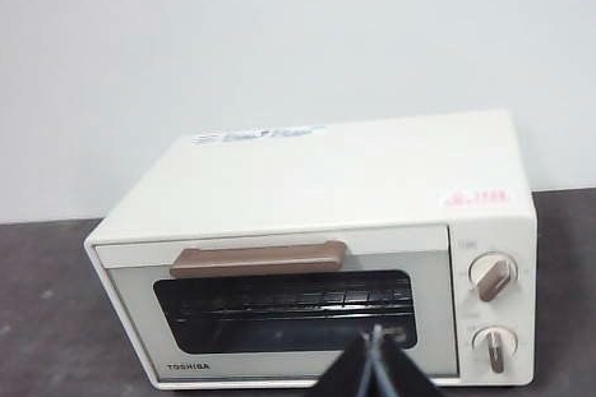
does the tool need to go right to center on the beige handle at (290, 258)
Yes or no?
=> No
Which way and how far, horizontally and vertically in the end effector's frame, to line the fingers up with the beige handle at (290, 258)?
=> Left: 0.062 m, down: 0.096 m
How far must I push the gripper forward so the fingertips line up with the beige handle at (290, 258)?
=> 0.275 m
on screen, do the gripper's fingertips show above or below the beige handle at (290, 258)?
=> Below
